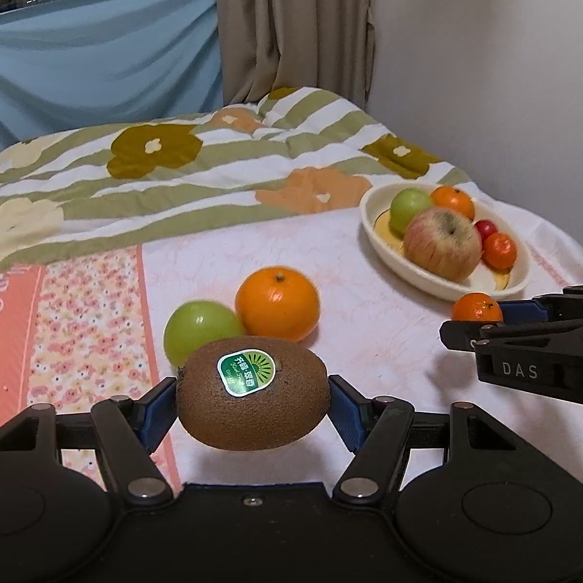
> Judging by the image, how wide do you think the kiwi is in cm? Number only.
5.8
> Please report the distance between the lens and the apple @ 442,242. Report lengths in cm. Number only.
26.1
> How far into the scene is the kiwi, counting from the camera in cm? Number only.
12.2
